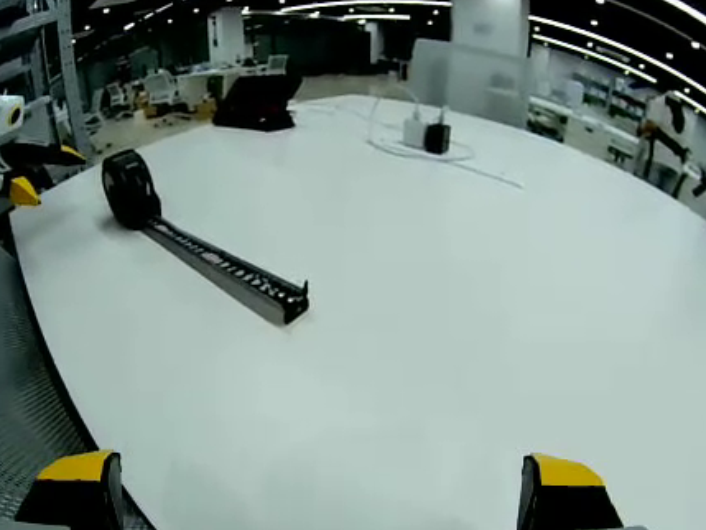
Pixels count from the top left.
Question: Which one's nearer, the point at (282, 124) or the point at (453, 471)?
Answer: The point at (453, 471)

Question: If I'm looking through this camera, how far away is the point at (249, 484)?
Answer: 0.138 m

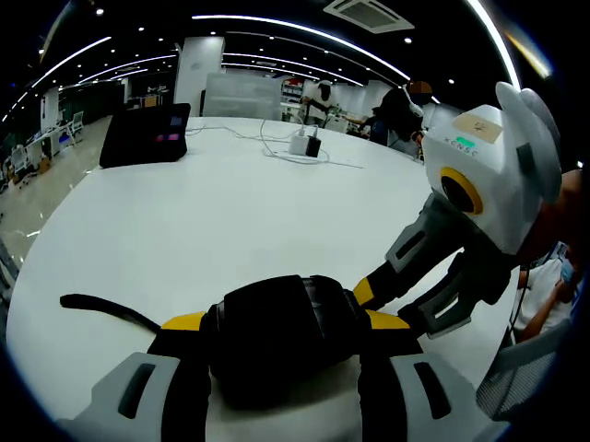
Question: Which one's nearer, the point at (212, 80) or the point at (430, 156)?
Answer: The point at (430, 156)

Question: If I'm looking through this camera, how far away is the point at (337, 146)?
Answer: 0.724 m

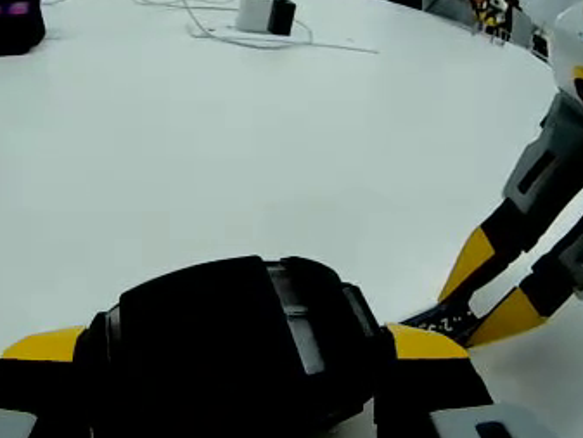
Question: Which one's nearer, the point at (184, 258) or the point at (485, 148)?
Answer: The point at (184, 258)

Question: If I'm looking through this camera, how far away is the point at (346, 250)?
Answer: 0.223 m

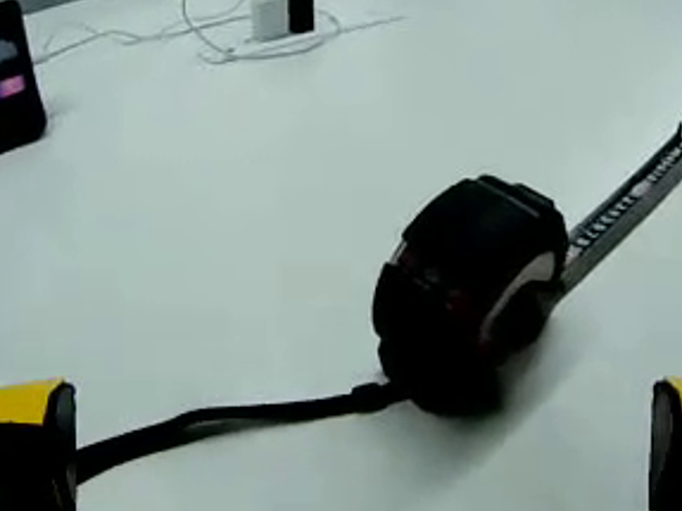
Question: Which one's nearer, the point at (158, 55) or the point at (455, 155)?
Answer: The point at (455, 155)

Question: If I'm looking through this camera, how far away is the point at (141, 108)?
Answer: 0.444 m

